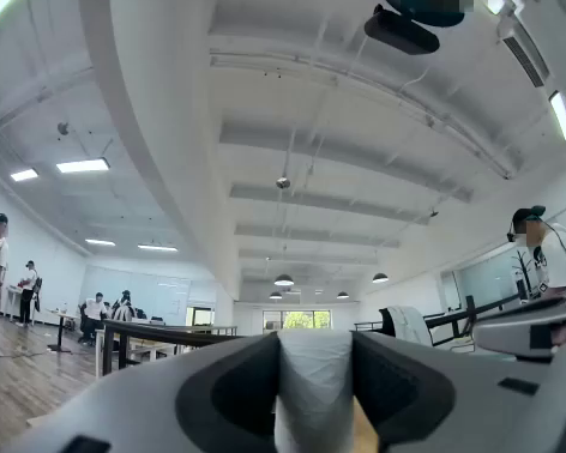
Query: Between point x=226, y=142 and the small white cylinder at x=313, y=397, what's the distance? Tell me briefly.
Result: Looks like 3.0 metres.
Query: Give the depth of point x=379, y=245 relative to the camera. Tell me briefly.
Result: 5.1 metres or so.
Query: I'd like the distance from the camera to point x=315, y=126. Tell me briefly.
Result: That's 2.5 metres.
Query: Determine whether the small white cylinder at x=313, y=397 is positioned farther from the camera than point x=327, y=108. Answer yes or no.
Result: no
